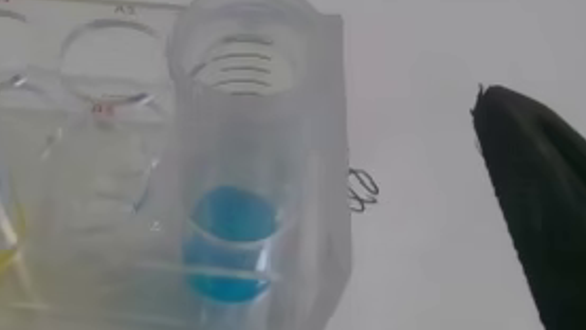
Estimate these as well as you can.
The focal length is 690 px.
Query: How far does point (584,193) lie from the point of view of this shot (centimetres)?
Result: 10.1 centimetres.
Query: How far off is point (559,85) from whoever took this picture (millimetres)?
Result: 300 millimetres.
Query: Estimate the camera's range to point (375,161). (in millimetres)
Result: 266 millimetres.
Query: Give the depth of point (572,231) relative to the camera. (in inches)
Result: 3.9 inches.
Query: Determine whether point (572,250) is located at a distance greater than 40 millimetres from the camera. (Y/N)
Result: Y.
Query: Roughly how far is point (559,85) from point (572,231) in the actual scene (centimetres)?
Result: 21.7 centimetres.
